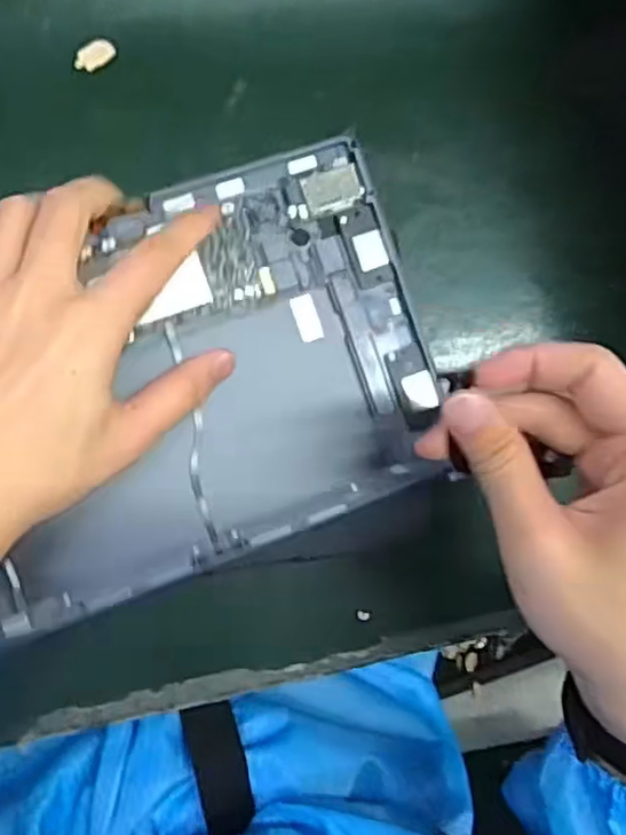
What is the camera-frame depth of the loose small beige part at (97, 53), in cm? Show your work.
Edges: (74, 68), (113, 44)
Physical size parallel to the image plane ≈ 2.2 cm
Apparent size = √((113 - 74)² + (68 - 44)²) = 46 px
Focal length ≈ 740 px
Distance = focal length × physical size / apparent size = 740 × 2.2 / 46 = 35.4 cm
